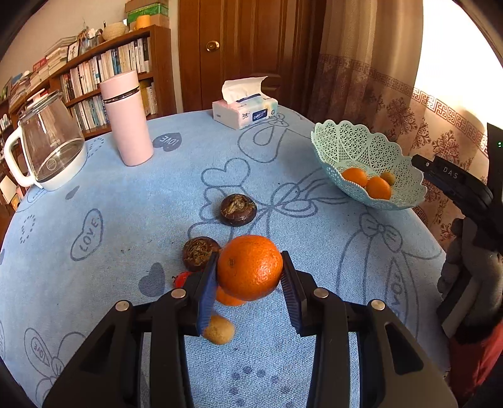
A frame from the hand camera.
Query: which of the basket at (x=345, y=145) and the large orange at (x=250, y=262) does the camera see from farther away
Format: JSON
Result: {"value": "basket"}
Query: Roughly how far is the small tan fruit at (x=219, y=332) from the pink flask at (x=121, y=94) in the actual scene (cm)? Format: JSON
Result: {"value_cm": 31.9}
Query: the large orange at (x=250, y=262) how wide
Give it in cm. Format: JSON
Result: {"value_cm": 3.5}
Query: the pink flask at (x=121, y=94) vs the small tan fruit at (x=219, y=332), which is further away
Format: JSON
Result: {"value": "pink flask"}
